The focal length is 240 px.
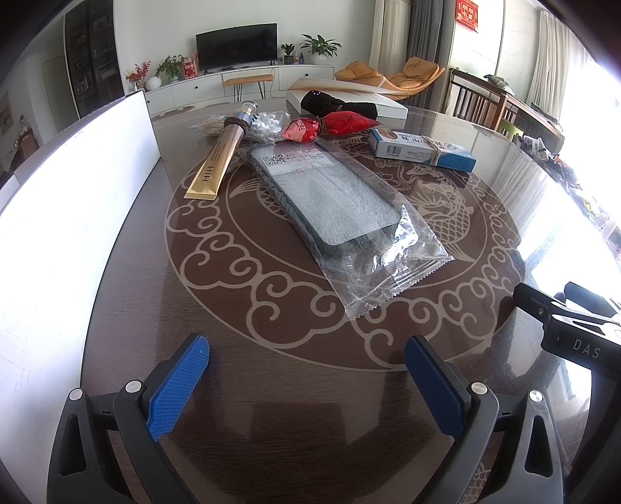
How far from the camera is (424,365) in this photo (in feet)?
0.286

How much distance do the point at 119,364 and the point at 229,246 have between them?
4.23 inches

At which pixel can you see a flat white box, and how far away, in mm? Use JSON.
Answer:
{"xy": [349, 97], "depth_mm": 344}

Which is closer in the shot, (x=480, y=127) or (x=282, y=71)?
(x=480, y=127)

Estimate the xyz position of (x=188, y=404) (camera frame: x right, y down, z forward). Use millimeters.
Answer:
(-58, 67, 96)

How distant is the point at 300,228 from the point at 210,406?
0.118m

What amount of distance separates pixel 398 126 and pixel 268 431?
0.429 metres

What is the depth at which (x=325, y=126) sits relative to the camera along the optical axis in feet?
0.721

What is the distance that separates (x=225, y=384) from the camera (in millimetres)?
104

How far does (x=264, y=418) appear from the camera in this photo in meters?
0.095

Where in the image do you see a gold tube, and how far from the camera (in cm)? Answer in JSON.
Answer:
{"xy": [219, 164], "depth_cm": 19.4}

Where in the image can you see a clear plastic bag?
(333,201)

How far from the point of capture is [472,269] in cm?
14.9

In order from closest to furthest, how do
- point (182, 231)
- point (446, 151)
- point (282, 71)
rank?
point (182, 231) < point (446, 151) < point (282, 71)

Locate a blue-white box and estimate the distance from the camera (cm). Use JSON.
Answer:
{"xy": [421, 149], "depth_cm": 22.6}

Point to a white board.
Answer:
(66, 216)

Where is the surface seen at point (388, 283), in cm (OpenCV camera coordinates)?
(4.7, 0.8, 12.9)

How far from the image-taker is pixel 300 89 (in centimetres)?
36.6

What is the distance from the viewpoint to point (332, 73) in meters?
1.977

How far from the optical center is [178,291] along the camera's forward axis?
0.439 feet

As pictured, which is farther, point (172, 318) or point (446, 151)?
point (446, 151)

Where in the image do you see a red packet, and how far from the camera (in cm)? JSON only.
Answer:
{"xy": [330, 123], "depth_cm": 22.0}

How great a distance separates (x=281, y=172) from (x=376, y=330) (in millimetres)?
147
